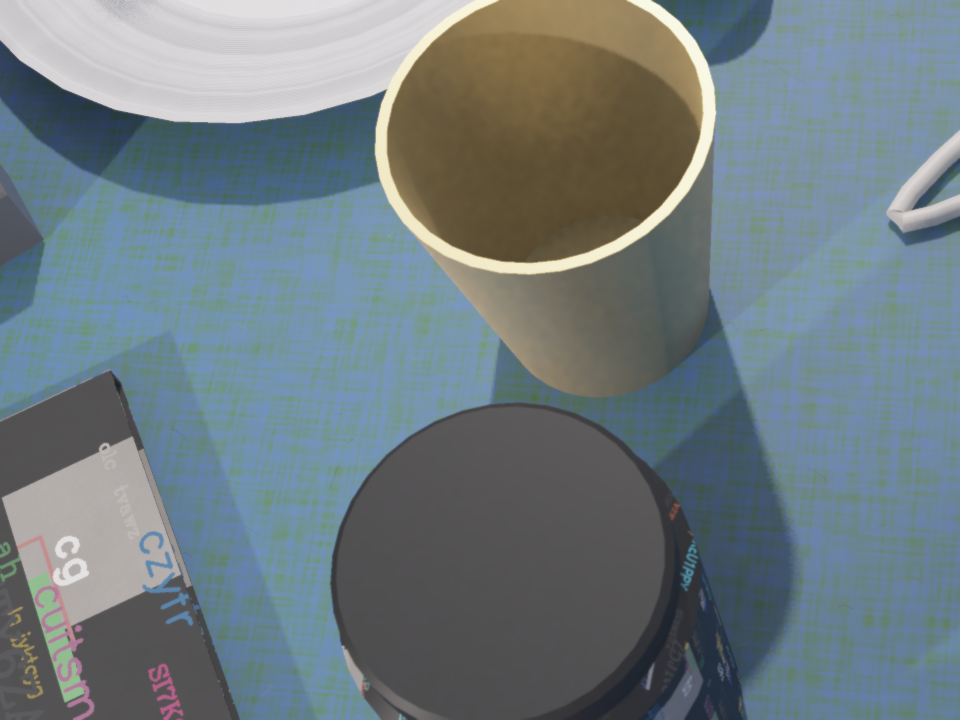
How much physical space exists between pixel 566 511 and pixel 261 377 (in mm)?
204

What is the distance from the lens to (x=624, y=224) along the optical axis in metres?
0.637

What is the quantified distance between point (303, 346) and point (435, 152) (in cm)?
9.9

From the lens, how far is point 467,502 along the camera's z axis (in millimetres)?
470

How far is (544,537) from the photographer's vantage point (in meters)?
0.462

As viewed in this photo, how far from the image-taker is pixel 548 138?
1.993 feet

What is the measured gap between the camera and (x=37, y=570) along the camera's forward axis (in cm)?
62.0

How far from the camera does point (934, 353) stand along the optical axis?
0.600 m

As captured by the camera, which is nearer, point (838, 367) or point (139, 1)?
point (838, 367)

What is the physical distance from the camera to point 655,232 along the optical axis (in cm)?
52.1

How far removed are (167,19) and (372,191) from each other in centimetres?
10.6

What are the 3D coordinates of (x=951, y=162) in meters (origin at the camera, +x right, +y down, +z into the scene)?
(0.144, -0.060, 0.622)

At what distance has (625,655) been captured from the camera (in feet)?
1.463

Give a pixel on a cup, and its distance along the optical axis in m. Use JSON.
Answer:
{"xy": [562, 179], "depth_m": 0.623}

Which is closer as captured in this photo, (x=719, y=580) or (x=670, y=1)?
(x=719, y=580)

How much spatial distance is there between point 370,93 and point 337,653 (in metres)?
0.182

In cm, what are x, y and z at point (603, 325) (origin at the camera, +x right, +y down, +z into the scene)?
(3.4, -0.9, 55.9)
